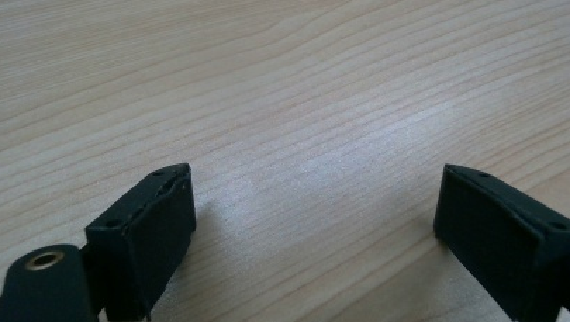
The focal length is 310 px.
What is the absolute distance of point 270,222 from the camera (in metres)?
0.102

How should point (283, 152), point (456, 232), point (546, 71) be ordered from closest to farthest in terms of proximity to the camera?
point (456, 232), point (283, 152), point (546, 71)

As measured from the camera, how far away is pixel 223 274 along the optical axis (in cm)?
9.4

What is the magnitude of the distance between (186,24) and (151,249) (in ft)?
0.399

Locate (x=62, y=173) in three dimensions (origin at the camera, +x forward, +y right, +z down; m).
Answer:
(0.110, -0.082, 0.005)

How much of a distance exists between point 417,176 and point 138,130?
10.8 cm

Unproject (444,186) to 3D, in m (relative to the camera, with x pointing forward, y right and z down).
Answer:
(0.086, 0.045, 0.007)

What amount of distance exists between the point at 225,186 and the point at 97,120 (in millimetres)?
62

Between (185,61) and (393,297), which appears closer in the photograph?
(393,297)

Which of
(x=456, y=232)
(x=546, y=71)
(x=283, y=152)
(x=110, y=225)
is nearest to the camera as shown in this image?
(x=110, y=225)

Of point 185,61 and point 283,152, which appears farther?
point 185,61

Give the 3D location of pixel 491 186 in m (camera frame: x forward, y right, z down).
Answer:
(0.073, 0.050, 0.006)

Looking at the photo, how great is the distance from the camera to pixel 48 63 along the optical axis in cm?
13.7

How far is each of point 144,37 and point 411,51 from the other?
126 millimetres

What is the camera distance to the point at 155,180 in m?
0.077

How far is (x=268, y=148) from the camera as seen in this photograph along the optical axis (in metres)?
0.116

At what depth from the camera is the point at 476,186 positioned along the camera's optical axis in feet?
0.243

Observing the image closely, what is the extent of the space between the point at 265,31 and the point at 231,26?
1.7 centimetres

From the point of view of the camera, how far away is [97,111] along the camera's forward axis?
12.4 cm

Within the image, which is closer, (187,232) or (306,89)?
(187,232)

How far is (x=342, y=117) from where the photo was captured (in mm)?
123

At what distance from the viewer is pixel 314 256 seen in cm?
9.7
